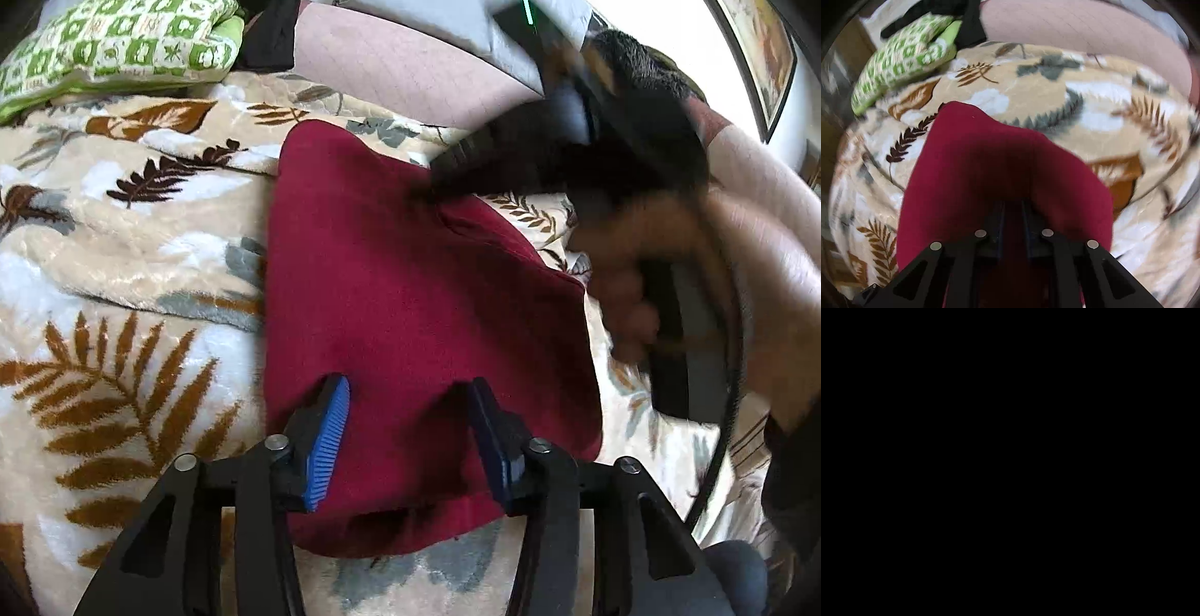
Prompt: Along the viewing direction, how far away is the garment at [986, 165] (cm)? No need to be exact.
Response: approximately 12 centimeters

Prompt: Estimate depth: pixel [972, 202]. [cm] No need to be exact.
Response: approximately 11 centimeters

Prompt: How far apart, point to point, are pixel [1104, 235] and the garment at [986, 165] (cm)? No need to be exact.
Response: approximately 11 centimeters

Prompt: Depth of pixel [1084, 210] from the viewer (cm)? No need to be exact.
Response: approximately 9 centimeters

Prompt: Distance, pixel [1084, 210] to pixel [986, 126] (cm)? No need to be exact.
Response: approximately 11 centimeters

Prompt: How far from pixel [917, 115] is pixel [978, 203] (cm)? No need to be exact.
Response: approximately 23 centimeters

